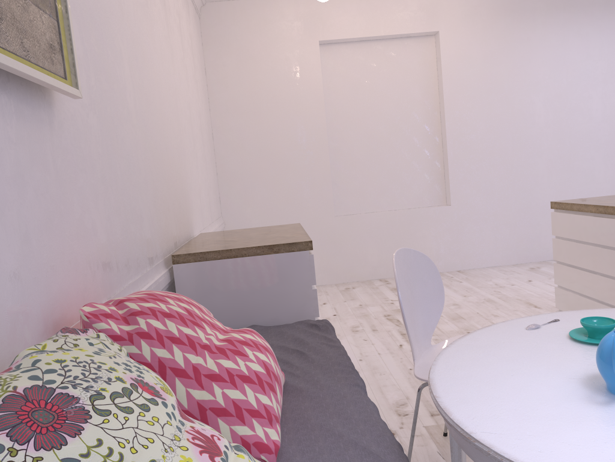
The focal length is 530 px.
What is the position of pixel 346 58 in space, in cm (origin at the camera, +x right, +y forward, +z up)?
(40, 551, 179)

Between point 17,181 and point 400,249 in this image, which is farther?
point 400,249

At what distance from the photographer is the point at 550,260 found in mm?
5722

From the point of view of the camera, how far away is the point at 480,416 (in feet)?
3.51

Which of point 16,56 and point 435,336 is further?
point 435,336

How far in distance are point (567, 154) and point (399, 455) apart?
5.24 meters

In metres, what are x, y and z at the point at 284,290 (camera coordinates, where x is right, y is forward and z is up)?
(-0.11, 2.51, -0.28)

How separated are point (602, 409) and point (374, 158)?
4714 millimetres

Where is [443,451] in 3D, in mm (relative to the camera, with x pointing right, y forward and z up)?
(545, 2133, -881)

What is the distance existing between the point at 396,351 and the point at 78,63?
2493 mm

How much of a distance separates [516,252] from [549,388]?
4832mm

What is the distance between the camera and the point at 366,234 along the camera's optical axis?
556 cm

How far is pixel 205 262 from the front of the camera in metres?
2.47

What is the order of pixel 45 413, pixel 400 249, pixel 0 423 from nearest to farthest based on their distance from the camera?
pixel 0 423, pixel 45 413, pixel 400 249

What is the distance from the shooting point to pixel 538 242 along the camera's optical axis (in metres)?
5.69

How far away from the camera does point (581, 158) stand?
18.5ft

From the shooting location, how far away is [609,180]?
18.6 feet

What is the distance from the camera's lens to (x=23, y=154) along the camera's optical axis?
1.16m

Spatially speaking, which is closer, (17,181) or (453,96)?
(17,181)

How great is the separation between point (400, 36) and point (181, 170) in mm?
3272

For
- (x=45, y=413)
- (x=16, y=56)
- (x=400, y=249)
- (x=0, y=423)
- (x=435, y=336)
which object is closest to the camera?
(x=0, y=423)

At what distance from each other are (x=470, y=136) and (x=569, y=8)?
164 centimetres

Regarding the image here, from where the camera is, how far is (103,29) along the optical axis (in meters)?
1.87
